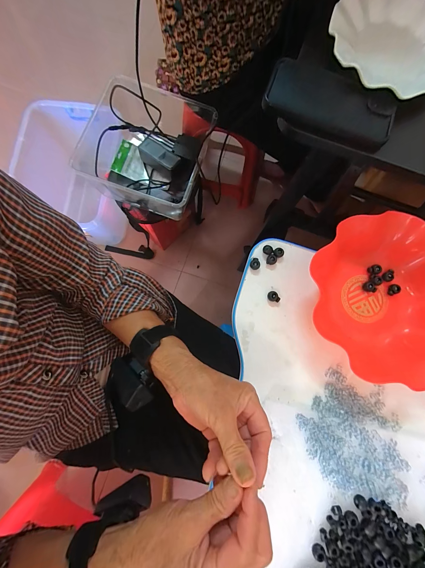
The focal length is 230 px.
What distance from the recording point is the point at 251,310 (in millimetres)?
358

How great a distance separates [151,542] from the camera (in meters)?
0.201

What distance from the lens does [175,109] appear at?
633 mm

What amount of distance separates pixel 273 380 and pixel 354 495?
0.169m

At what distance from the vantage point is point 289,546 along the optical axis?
294 millimetres

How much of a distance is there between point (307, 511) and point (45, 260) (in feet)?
1.458

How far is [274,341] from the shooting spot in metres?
0.352

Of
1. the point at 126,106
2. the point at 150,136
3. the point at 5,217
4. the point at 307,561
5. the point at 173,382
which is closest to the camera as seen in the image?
the point at 5,217

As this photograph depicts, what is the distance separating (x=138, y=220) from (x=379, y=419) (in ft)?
2.360

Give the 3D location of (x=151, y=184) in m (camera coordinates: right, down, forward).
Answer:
(-0.188, -0.307, 0.720)

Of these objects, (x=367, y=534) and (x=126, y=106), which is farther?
(x=126, y=106)

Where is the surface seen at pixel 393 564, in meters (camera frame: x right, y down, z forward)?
(0.219, 0.339, 0.282)

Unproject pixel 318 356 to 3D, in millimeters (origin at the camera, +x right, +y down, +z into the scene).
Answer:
(159, 108, 349)

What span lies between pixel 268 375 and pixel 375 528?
220mm

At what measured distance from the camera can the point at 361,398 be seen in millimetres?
336

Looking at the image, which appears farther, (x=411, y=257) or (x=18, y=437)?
(x=411, y=257)

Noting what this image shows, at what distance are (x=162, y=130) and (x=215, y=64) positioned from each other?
245 mm

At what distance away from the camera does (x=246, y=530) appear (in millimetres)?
193

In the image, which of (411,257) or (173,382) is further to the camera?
(411,257)

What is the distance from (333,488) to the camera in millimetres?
305

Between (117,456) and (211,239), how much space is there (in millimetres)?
848

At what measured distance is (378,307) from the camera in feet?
1.196

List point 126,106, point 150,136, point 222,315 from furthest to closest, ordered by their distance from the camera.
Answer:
point 222,315
point 150,136
point 126,106
